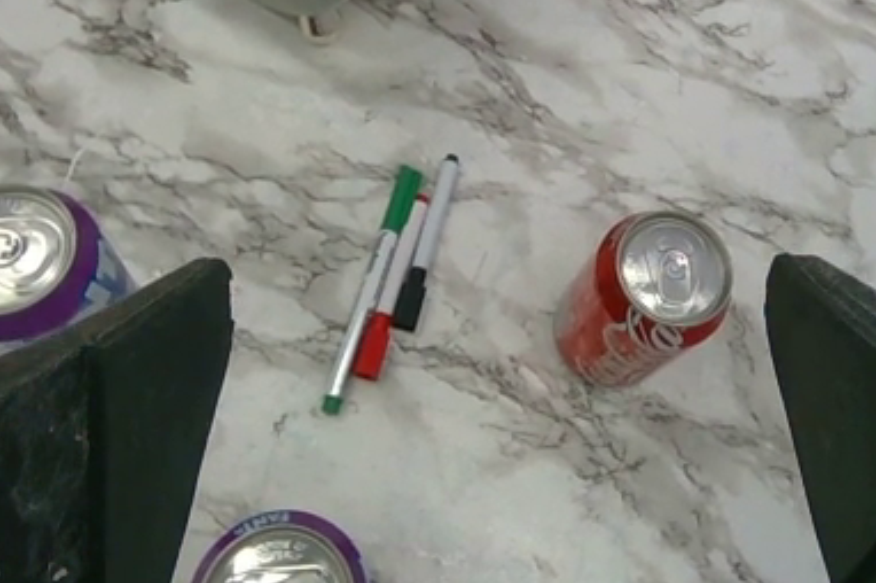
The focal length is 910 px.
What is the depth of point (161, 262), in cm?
46.8
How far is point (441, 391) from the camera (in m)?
0.470
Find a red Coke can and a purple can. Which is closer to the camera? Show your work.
Red Coke can: pixel (652, 294), depth ≈ 39.2 cm
Purple can: pixel (19, 260), depth ≈ 34.6 cm
Comparison: 34.6 < 39.2
Closer to the camera: purple can
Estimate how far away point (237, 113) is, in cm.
51.1
